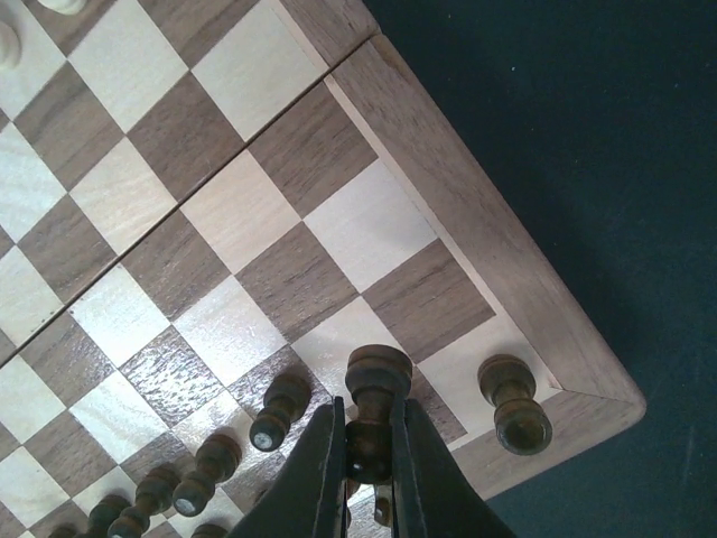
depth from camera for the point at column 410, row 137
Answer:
Maybe 12.7 centimetres.
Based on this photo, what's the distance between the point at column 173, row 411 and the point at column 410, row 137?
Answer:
roughly 12.9 centimetres
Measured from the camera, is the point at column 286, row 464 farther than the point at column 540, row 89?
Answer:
no
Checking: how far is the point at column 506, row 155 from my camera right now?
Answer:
Estimated at 14.8 centimetres.
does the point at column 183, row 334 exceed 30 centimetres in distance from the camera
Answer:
no
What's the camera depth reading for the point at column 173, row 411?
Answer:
Its depth is about 16.2 centimetres.
